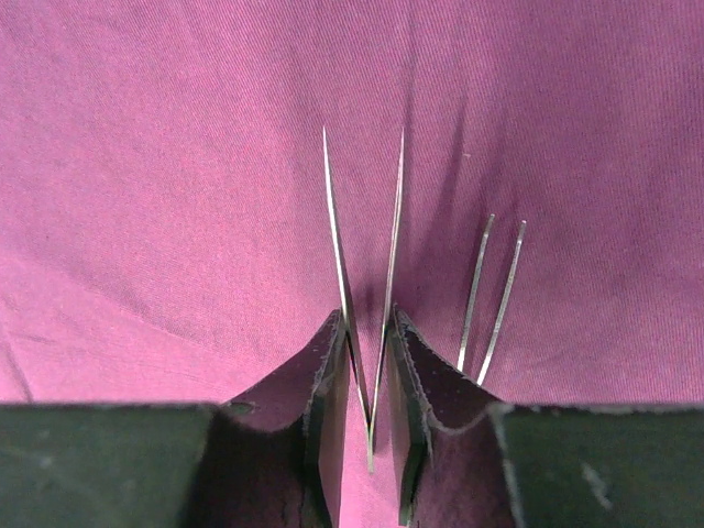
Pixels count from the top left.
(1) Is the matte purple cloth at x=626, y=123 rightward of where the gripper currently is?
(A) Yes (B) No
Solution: A
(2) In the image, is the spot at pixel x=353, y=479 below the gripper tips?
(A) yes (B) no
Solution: A
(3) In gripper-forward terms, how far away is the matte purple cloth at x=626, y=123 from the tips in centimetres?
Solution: 1.1 centimetres
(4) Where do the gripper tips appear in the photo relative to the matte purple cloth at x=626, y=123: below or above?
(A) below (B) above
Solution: A
